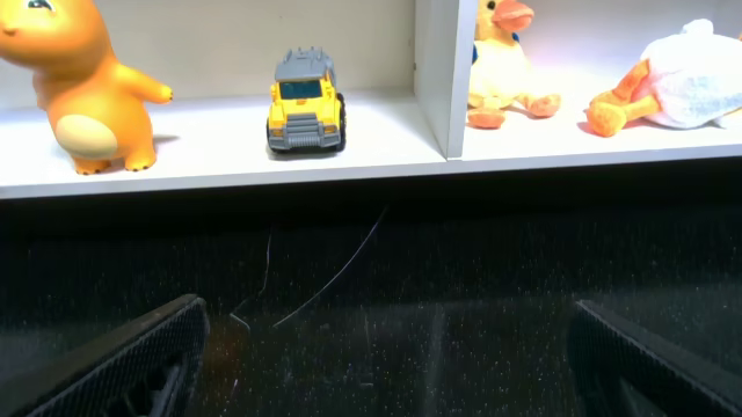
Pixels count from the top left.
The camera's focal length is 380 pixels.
how far forward along the approach axis is the yellow truck relative to the finger tips Answer: 22.1cm in the pointing direction.
Lining up with the yellow truck — what's the left/right and up/down move for the gripper? Answer: Needs 5.8cm to the left and 1.9cm up to point at the yellow truck.
